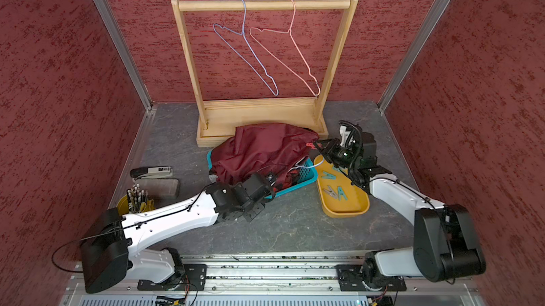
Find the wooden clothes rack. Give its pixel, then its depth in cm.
(214, 118), 117.9 cm
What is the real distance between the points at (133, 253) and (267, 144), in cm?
54.4
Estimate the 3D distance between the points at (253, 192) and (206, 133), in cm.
58.4
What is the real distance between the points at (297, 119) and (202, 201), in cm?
73.7
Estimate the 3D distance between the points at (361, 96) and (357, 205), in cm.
56.9
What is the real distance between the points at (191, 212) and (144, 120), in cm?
87.1
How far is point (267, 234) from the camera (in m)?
0.84
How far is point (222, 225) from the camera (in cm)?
85.9
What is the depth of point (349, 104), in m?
1.24
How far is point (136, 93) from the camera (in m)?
1.17
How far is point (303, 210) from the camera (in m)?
0.90
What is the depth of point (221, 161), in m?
0.81
